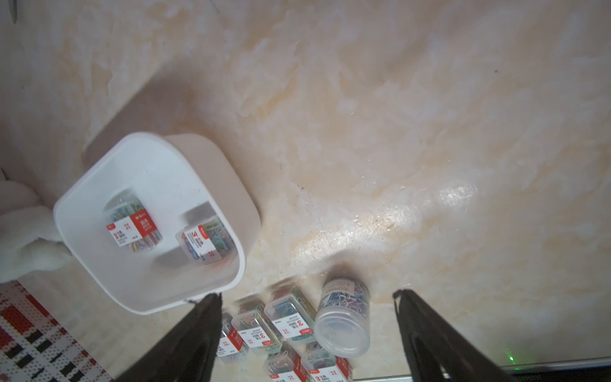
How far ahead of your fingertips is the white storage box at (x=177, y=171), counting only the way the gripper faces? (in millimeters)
187 millimeters.

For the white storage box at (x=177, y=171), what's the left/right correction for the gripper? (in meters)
0.167 meters left.

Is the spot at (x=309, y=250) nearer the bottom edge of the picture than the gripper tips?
No.

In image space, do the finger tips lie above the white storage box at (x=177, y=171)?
No.

